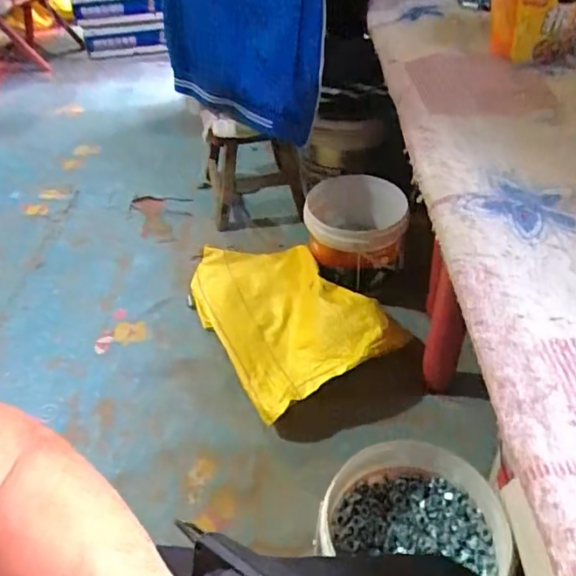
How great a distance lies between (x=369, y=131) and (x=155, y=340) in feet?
2.055

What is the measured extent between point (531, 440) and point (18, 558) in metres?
0.285

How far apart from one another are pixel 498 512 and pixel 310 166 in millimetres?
849

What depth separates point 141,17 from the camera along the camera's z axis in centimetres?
167.0

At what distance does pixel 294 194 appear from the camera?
1288 millimetres

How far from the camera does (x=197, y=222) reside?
1347 mm

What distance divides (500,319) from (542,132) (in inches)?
12.26

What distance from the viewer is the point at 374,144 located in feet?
3.833

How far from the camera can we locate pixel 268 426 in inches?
34.62

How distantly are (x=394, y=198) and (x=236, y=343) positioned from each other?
17.15 inches

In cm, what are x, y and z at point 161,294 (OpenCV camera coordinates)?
(-27.8, 1.5, 115.7)

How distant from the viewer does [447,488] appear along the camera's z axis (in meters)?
0.666

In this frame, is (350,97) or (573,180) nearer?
(573,180)

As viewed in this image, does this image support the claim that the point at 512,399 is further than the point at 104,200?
No

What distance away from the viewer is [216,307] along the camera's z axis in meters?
1.051

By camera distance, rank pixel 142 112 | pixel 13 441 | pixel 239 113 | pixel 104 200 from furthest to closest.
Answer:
pixel 142 112, pixel 104 200, pixel 239 113, pixel 13 441

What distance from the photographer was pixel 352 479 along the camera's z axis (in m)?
0.677

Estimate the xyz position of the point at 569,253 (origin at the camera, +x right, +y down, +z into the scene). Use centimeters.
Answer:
(24.4, -3.0, 45.1)

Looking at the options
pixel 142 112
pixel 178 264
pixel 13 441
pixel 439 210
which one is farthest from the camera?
pixel 142 112

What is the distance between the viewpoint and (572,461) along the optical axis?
0.300 meters

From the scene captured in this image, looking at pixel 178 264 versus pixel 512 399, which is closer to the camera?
pixel 512 399

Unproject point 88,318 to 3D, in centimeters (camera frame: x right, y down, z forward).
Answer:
(-41.9, 6.4, 111.1)

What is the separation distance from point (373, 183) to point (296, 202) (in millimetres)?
269
